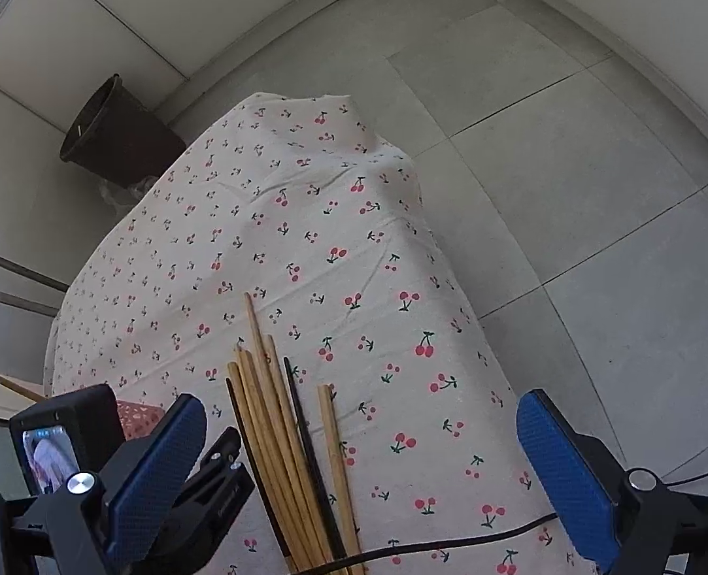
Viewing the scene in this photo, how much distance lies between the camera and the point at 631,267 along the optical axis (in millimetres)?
435

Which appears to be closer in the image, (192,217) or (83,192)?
(192,217)

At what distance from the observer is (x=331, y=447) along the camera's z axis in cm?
26.4

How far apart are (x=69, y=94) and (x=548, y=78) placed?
1.223 meters

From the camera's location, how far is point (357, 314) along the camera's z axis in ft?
0.966

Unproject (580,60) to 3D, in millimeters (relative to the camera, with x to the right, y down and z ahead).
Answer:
(405, -410, 555)

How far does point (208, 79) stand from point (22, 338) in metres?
0.872

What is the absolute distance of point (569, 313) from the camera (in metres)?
0.460

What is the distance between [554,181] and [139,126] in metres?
0.934

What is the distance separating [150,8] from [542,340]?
115.2 cm

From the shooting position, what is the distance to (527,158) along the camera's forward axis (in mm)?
552

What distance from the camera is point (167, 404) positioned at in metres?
0.361

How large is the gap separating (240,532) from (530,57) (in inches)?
32.40

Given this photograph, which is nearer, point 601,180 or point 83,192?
point 601,180

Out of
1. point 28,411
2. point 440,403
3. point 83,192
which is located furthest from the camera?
point 83,192

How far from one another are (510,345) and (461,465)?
295 millimetres

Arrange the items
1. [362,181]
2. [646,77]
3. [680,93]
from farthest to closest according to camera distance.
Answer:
[646,77]
[680,93]
[362,181]

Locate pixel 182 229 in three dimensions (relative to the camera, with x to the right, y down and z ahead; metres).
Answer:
(-0.196, -0.066, 0.427)

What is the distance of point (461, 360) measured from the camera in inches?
9.93

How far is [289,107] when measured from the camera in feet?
1.447

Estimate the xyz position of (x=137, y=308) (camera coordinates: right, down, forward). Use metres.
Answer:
(-0.251, 0.024, 0.421)

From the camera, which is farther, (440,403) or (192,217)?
(192,217)

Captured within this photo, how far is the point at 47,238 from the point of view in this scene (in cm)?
79.1
